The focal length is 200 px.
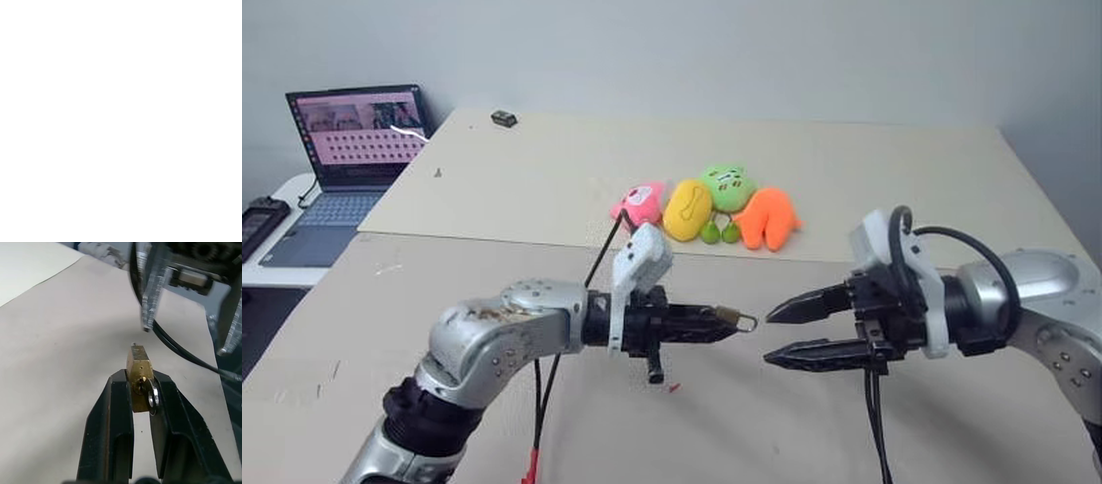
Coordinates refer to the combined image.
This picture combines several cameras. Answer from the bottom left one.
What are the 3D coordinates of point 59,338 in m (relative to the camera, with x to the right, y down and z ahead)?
(-0.089, -0.036, 0.290)

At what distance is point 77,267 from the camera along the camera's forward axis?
50.8 centimetres

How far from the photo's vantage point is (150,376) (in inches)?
3.39

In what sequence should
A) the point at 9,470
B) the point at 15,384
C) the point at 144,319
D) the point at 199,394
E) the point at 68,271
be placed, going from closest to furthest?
the point at 144,319
the point at 9,470
the point at 15,384
the point at 199,394
the point at 68,271

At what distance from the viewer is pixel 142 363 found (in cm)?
8.6

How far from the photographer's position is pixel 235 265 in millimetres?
127

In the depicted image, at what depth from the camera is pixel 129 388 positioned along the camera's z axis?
7.8 centimetres

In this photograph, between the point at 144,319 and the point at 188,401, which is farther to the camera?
the point at 144,319

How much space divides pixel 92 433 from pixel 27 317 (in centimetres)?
28.9

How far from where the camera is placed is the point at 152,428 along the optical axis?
3.04 inches

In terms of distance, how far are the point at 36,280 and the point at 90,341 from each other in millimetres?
196

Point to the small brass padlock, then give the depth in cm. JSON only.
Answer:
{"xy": [138, 368], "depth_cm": 8.5}

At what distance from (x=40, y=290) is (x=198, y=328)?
1.157 feet

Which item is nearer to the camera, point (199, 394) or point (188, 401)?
point (188, 401)

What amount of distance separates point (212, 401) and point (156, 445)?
25.2 cm

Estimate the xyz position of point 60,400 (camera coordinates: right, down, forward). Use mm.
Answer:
(-66, 41, 216)

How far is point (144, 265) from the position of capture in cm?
11.0

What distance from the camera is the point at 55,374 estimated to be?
24.0 cm

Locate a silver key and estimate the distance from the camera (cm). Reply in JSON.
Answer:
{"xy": [152, 394], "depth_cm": 7.7}
